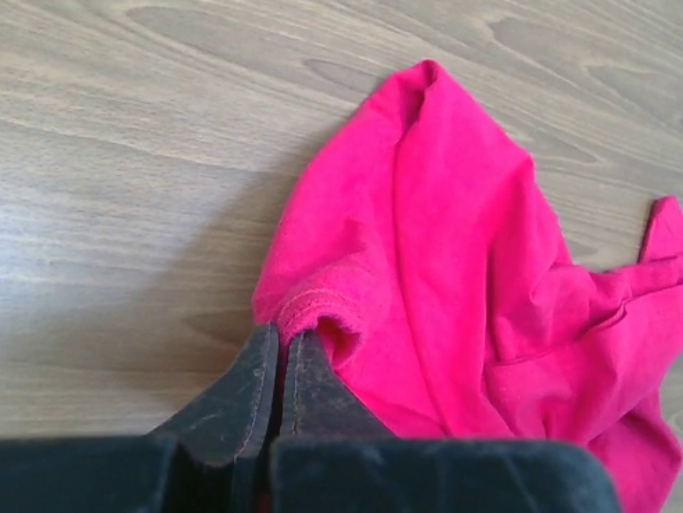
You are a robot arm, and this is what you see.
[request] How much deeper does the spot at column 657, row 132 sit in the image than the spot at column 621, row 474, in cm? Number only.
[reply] 8.5
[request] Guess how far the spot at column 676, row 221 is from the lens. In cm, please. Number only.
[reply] 47.5
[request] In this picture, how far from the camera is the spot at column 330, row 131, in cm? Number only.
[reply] 31.0
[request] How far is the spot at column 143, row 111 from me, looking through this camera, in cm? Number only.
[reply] 25.5
